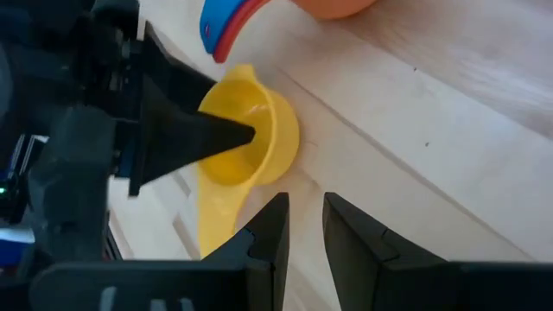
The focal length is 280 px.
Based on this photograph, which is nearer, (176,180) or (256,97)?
(256,97)

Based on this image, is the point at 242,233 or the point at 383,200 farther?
the point at 383,200

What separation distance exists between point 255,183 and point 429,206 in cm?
9.3

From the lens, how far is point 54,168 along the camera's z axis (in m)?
0.090

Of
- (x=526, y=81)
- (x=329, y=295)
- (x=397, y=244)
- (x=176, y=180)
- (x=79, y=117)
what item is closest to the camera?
(x=397, y=244)

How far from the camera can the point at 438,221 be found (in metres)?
0.138

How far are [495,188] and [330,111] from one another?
95 mm

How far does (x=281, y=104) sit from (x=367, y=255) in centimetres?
12.2

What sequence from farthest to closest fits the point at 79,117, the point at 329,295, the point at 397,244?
the point at 329,295 → the point at 79,117 → the point at 397,244

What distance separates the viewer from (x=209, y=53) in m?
0.185

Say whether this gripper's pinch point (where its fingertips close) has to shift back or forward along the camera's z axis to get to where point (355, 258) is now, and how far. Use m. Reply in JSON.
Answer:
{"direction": "back", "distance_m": 0.033}

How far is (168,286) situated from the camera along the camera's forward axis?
3.4 centimetres

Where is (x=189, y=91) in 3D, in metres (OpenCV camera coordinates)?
(-0.066, -0.048, 0.203)

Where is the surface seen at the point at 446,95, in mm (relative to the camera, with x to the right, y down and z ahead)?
(83, -32, 140)

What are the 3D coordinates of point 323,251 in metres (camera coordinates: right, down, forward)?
(0.027, 0.058, 0.173)

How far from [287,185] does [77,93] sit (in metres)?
0.129

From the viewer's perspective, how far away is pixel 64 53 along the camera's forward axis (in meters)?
0.130

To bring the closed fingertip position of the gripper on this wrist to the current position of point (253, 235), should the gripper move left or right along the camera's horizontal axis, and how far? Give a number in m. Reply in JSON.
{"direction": "left", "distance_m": 0.017}

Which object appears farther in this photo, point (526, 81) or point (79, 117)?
point (526, 81)

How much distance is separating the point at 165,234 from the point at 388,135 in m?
0.227

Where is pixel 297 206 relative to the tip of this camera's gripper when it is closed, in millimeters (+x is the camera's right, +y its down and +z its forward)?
(1, 13, 78)

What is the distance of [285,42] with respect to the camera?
0.668 feet

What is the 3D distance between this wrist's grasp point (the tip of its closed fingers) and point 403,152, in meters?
0.072

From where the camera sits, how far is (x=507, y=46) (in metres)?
0.127

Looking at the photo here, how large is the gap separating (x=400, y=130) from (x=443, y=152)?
24mm

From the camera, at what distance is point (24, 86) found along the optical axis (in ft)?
0.404

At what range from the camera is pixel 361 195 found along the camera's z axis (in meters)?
0.162
